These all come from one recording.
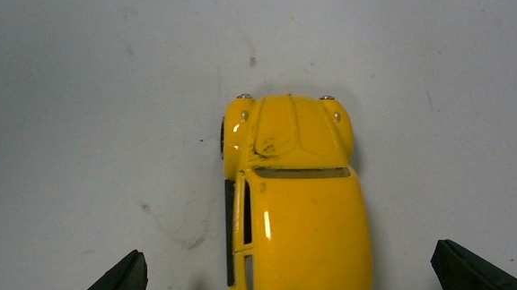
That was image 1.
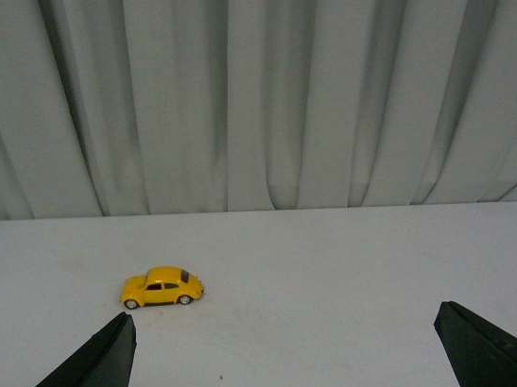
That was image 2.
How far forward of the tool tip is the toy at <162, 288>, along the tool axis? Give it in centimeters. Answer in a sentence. Along the tool axis, the toy at <162, 288> sits beyond the tool tip by 28.5 centimeters.
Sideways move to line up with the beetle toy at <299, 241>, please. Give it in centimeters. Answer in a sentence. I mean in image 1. Centering the tool tip on the beetle toy at <299, 241> calls for a sideways translation of 0.6 centimeters to the right.
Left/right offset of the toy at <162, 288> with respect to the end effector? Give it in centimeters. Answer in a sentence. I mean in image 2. The sideways correction needed to align the end effector with the toy at <162, 288> is 10.3 centimeters to the left.
